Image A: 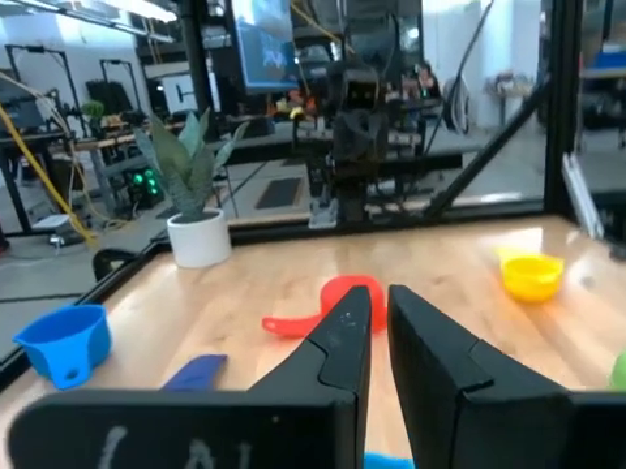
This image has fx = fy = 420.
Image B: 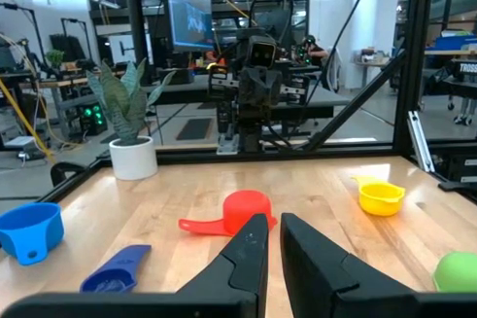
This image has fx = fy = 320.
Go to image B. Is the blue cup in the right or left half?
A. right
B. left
B.
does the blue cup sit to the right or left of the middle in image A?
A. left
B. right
A.
